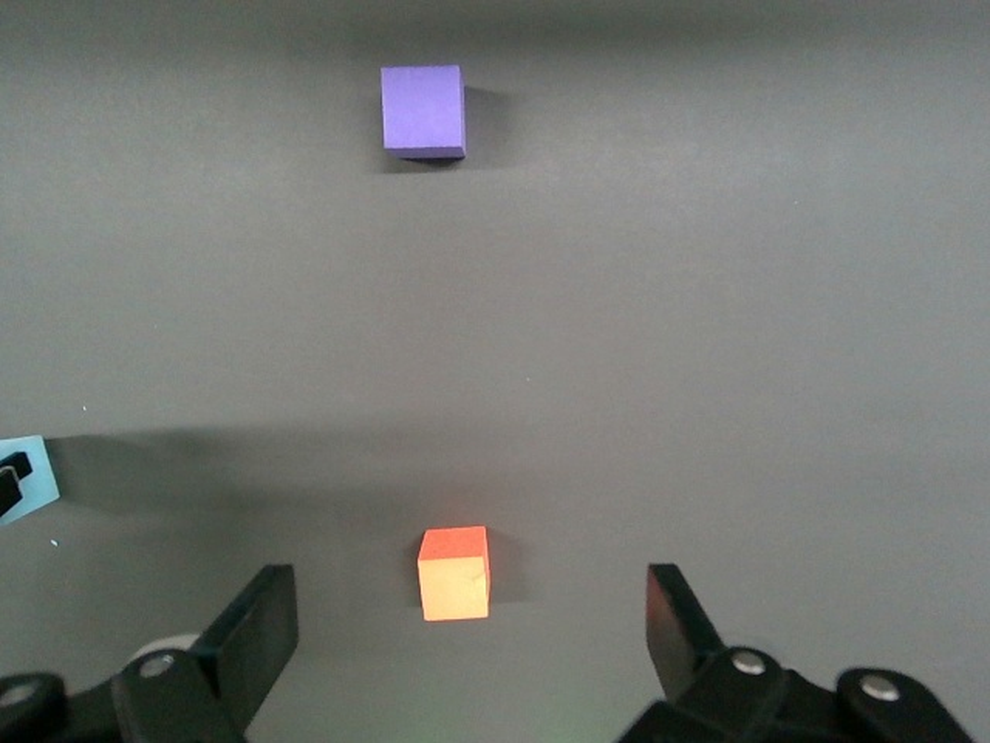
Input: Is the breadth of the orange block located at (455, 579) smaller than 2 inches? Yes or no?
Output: No.
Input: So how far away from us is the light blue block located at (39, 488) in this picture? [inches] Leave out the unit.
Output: 21.5
